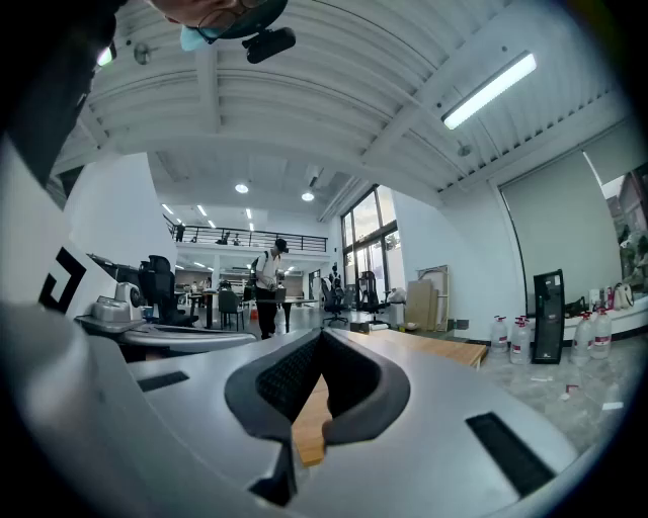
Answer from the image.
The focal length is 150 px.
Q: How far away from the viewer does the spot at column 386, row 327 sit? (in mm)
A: Approximately 1277mm.
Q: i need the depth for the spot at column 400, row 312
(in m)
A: Approximately 2.778m.
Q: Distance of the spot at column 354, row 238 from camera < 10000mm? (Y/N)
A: Y
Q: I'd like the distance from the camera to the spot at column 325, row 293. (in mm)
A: Approximately 3631mm.
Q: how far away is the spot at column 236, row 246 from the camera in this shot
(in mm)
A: The depth is 5731mm.
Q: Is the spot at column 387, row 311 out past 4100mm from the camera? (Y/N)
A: N
